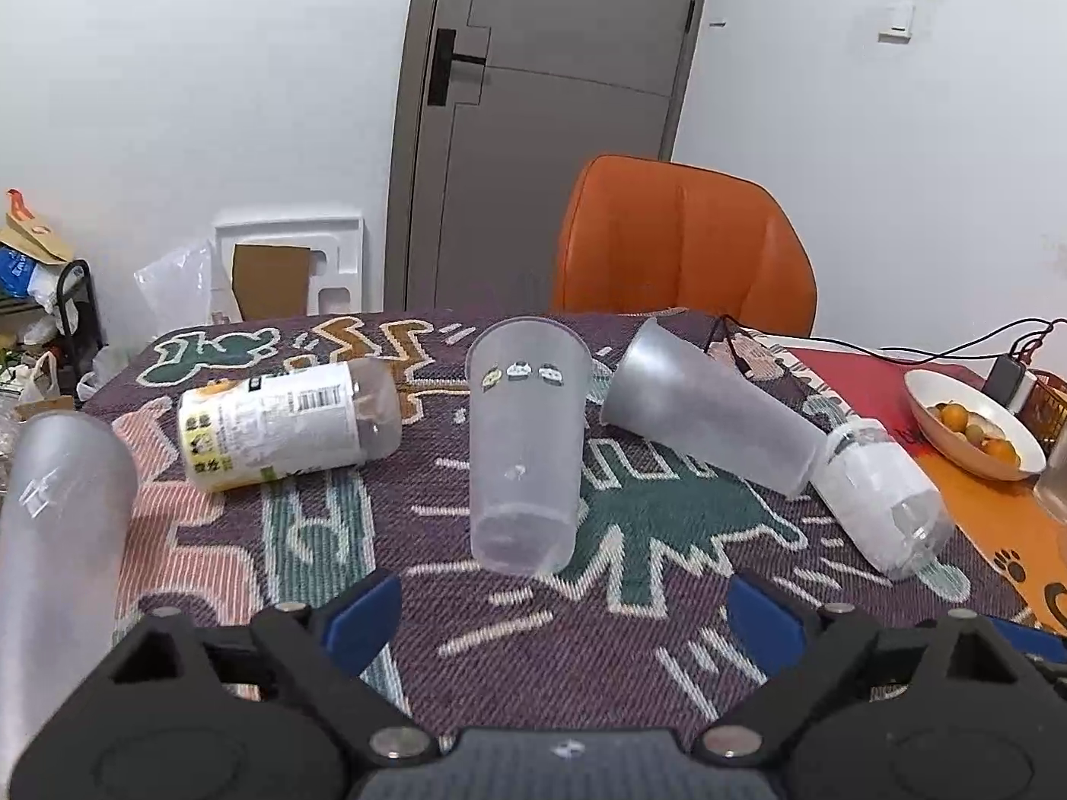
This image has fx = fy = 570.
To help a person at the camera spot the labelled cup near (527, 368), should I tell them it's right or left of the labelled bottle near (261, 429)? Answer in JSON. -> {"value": "right"}
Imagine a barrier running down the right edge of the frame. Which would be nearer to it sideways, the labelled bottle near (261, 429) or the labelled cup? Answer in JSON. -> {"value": "the labelled cup"}
